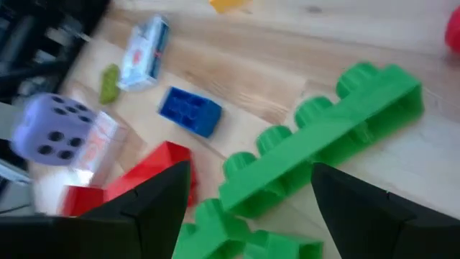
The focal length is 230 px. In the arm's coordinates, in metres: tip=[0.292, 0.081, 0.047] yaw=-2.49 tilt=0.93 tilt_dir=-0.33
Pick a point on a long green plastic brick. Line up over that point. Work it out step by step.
Long green plastic brick: pixel (324, 137)
Where the gripper would land: (284, 179)
Gap right in the picture ≈ 0.026 m
Gap up in the picture ≈ 0.021 m
Picture right, in the arm's axes = (cos(yaw), sin(yaw)) = (cos(-2.49), sin(-2.49)) = (-0.795, -0.606)
Picture up, in the arm's axes = (-sin(yaw), cos(yaw)) = (0.606, -0.795)
Move = gap right × picture right + gap up × picture up = 0.026 × (-0.795, -0.606) + 0.021 × (0.606, -0.795) = (-0.008, -0.032) m
Goal = tip + move = (0.292, 0.081) + (-0.008, -0.032) = (0.284, 0.049) m
Distance to move = √((-0.008)² + (-0.032)²) = 0.033 m
Lined up before moving (within 0.02 m)? 0.033 ≥ 0.02, so no
